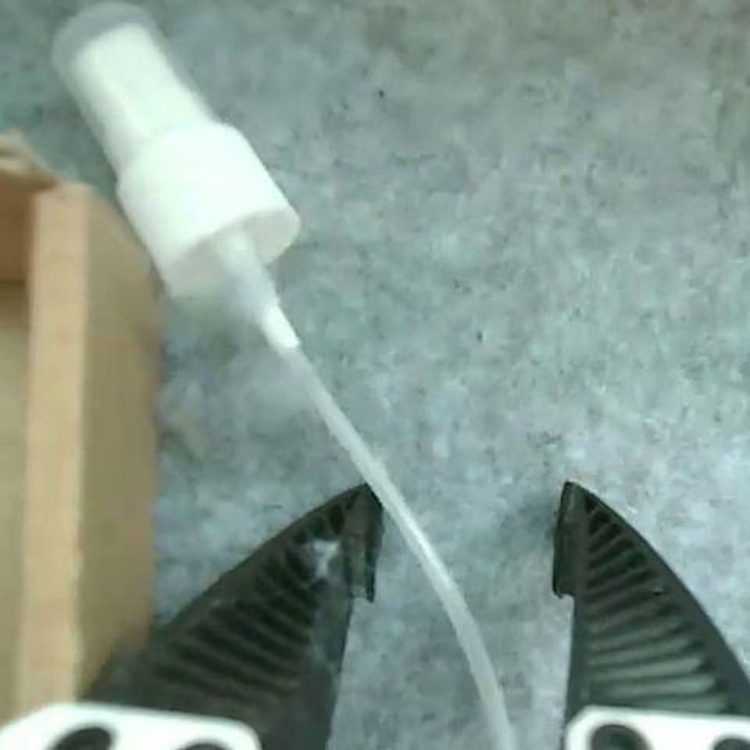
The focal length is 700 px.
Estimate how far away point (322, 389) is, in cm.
12.5
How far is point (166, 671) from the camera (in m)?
0.08
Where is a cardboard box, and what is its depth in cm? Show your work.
Pixel: (58, 467)
Endpoints: (42, 169), (42, 703)
Span in pixels = 703 - 169 = 534 px
Real span ≈ 5.9 cm
Distance from the camera = focal length × real span / span in pixels = 700 × 5.9 / 534 = 7.7 cm
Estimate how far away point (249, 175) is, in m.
0.11
